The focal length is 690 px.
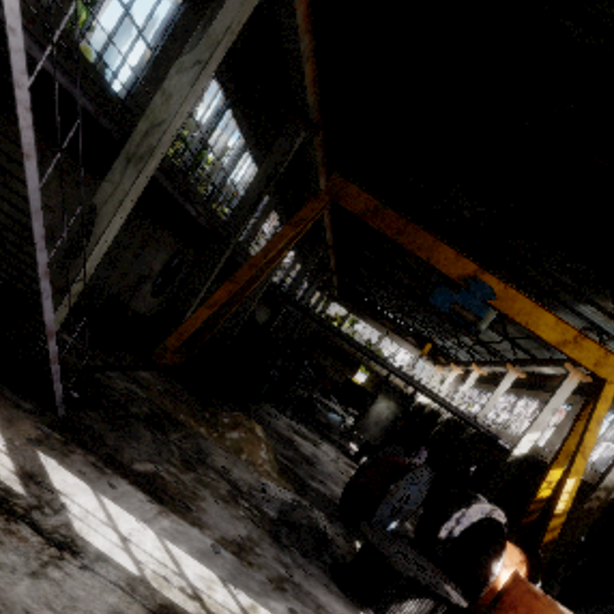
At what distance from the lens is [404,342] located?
230 feet

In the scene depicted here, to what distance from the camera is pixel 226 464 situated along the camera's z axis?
1303 centimetres

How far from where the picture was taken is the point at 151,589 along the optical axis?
20.7 feet

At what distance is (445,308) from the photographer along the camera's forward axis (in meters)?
18.7

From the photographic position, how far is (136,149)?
11551 millimetres

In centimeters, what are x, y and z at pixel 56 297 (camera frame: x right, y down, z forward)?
(-420, -9, 1141)

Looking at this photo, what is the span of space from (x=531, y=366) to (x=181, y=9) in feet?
78.6

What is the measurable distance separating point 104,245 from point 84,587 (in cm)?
715

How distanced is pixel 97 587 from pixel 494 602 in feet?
12.6

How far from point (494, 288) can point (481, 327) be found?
1.13m

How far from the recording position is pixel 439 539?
15.8m

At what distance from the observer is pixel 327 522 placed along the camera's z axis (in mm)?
13723

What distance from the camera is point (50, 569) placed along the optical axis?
5.54 metres

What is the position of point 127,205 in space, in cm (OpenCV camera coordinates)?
(-302, -159, 1171)

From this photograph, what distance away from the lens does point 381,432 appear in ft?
59.3

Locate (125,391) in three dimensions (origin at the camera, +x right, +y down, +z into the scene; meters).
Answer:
(-3.68, 1.77, 13.54)
